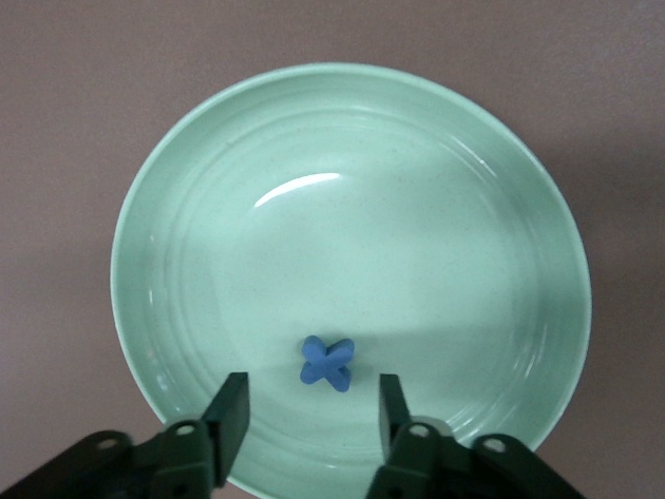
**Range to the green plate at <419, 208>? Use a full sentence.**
Looking through the camera, the green plate at <419, 208> is about 0.173 m away.

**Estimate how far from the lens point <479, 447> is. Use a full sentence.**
From where the picture was taken, point <479, 447> is about 0.105 m away.

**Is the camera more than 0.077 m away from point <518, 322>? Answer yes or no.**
yes

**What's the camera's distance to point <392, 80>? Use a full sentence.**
Looking through the camera, point <392, 80> is about 0.143 m away.

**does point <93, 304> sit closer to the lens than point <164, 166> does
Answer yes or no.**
no

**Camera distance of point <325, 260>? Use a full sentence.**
The camera sees point <325, 260> at a depth of 0.186 m.

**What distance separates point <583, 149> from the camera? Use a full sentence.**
From where the picture was taken, point <583, 149> is about 0.161 m away.

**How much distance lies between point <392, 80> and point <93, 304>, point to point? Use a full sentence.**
The segment joining point <392, 80> and point <93, 304> has a length of 0.190 m.

